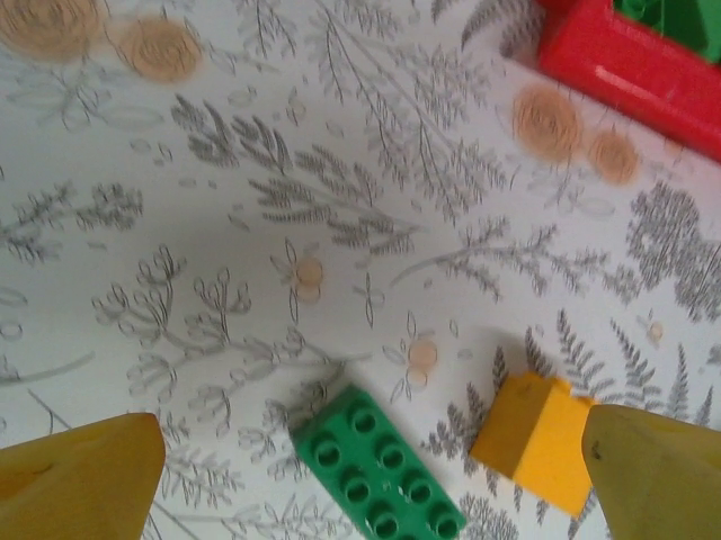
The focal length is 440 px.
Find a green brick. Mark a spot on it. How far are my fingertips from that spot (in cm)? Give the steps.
Where the fingertips would meet: pixel (372, 431), depth ≈ 9.4 cm
Green brick: pixel (377, 478), depth ≈ 15.5 cm
Forward = object depth - fingertip depth = 15.5 - 9.4 = 6.1 cm
Right of the fingertips ≈ 0.3 cm
Down from the fingertips ≈ 3.9 cm
Straight-line distance = sqrt(forward^2 + right^2 + down^2) = sqrt(6.1^2 + 0.3^2 + 3.9^2) = 7.2 cm
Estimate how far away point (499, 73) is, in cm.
21.1
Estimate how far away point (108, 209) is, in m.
0.158
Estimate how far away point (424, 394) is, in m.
0.181
